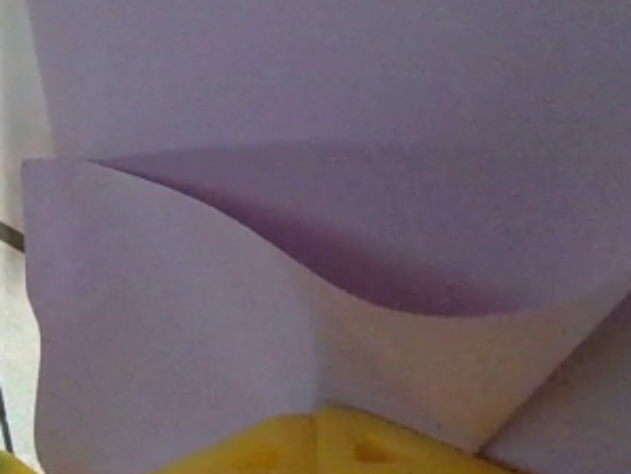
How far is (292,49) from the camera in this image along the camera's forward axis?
0.263 feet

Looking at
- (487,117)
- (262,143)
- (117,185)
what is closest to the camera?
(487,117)

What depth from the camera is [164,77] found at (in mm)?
97

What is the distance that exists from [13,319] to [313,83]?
0.099 m

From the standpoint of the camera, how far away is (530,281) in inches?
2.75

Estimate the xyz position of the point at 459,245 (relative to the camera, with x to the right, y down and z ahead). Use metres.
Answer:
(0.013, 0.001, 0.074)

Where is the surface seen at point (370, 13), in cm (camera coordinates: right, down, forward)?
(0.5, -1.9, 7.2)

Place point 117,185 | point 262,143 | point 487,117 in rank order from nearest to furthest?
1. point 487,117
2. point 262,143
3. point 117,185

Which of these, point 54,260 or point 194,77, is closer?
point 194,77

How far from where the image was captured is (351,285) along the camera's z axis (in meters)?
0.086

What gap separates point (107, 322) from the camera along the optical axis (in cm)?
12.3

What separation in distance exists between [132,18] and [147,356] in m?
0.047

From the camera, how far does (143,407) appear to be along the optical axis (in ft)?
0.407

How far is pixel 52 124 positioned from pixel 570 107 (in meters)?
0.082

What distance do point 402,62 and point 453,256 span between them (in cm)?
1.8

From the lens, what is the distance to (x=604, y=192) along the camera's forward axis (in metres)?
0.062

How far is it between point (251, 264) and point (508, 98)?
0.040 metres

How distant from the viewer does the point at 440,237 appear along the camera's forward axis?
7.5 cm

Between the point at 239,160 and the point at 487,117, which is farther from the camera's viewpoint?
the point at 239,160

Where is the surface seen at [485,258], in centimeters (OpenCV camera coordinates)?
(1.4, 0.2, 7.2)

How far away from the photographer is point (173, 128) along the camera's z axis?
99 millimetres

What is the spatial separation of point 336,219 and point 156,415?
0.174 ft

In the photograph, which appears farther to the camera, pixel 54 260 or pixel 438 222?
pixel 54 260
